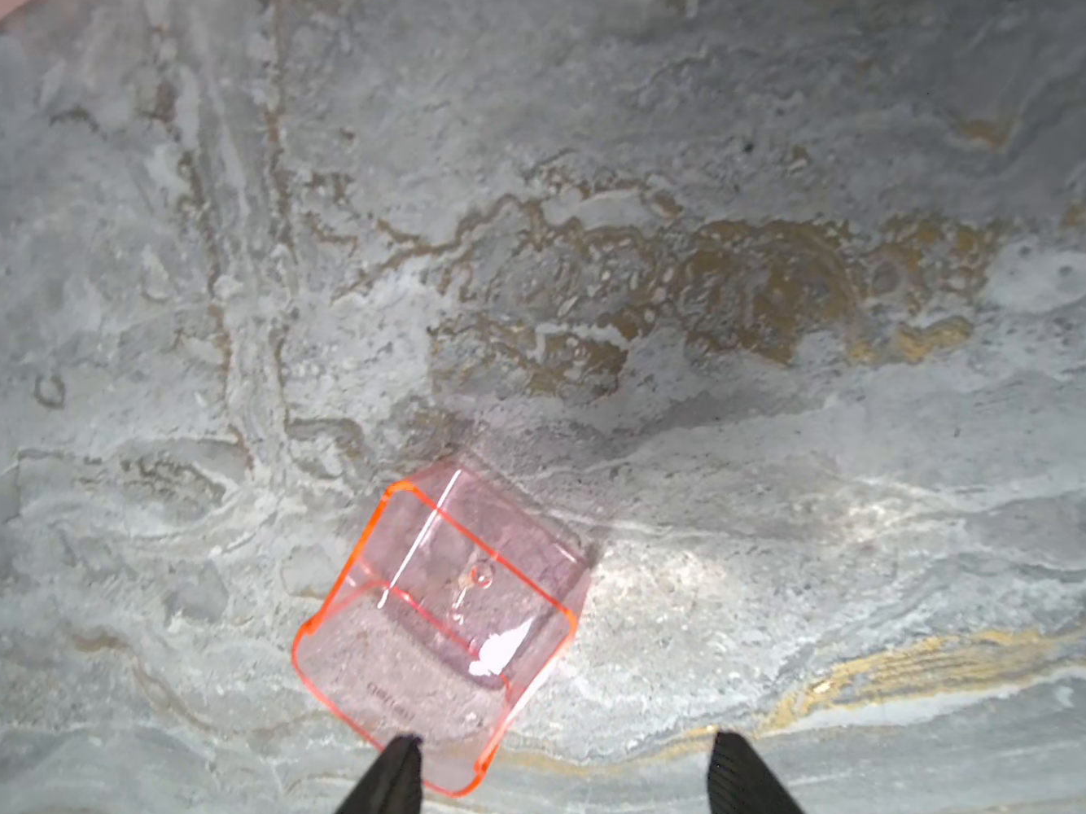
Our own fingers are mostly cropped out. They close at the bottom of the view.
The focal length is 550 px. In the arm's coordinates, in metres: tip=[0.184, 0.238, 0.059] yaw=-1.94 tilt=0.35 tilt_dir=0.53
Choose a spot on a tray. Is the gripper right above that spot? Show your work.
Tray: at (438, 623)
Going straight down, the gripper lands at: (628, 614)
Gap right in the picture ≈ -0.055 m
Gap up in the picture ≈ -0.012 m
Picture right, in the arm's axes = (cos(yaw), sin(yaw)) = (cos(-1.94), sin(-1.94)) = (-0.361, -0.933)
Picture up, in the arm's axes = (-sin(yaw), cos(yaw)) = (0.933, -0.361)
Move = gap right × picture right + gap up × picture up = -0.055 × (-0.361, -0.933) + (-0.012) × (0.933, -0.361) = (0.009, 0.056) m
New position = tip + move = (0.184, 0.238) + (0.009, 0.056) = (0.193, 0.294) m
Length of the move = √(0.009² + 0.056²) = 0.057 m
Lined up (within 0.02 m)? 0.057 ≥ 0.02, so no
